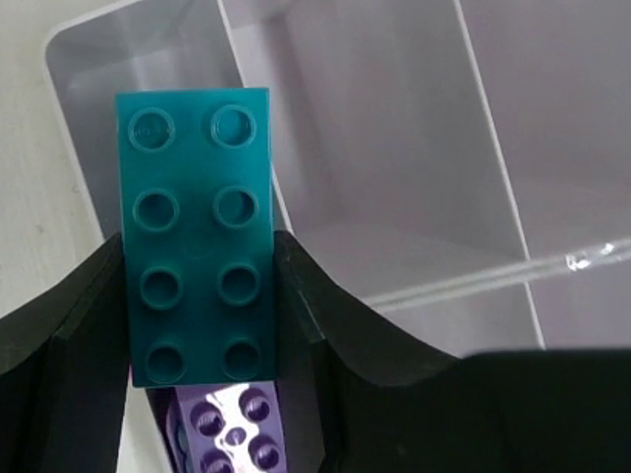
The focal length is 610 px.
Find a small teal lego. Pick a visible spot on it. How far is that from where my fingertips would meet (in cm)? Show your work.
Where the fingertips would meet: pixel (204, 244), depth ≈ 14.9 cm
Small teal lego: pixel (194, 147), depth ≈ 12.3 cm
Ahead = object depth - fingertip depth = 12.3 - 14.9 = -2.6 cm
Right of the fingertips ≈ -0.1 cm
Down from the fingertips ≈ -2.3 cm
Total distance = sqrt(ahead^2 + right^2 + down^2) = sqrt((-2.6)^2 + (-0.1)^2 + (-2.3)^2) = 3.5 cm
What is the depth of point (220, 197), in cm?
12.2
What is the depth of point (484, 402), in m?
0.034
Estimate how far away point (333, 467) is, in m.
0.065
